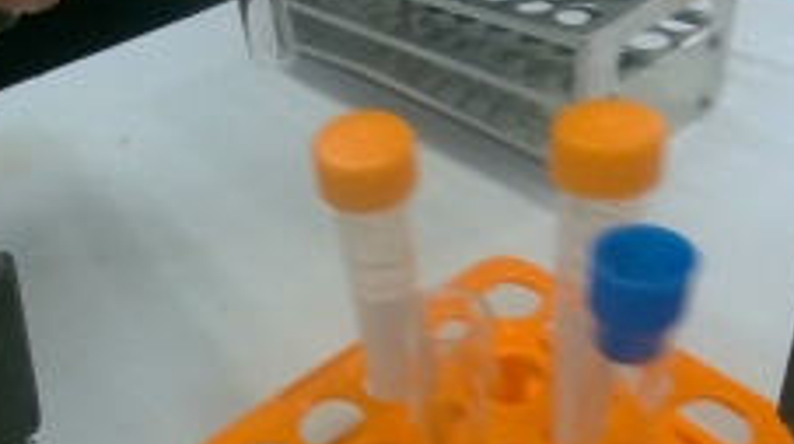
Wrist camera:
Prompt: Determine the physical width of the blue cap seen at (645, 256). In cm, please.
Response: Close to 1.3 cm.

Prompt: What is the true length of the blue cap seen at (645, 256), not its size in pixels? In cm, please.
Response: Roughly 2.3 cm at its longest.

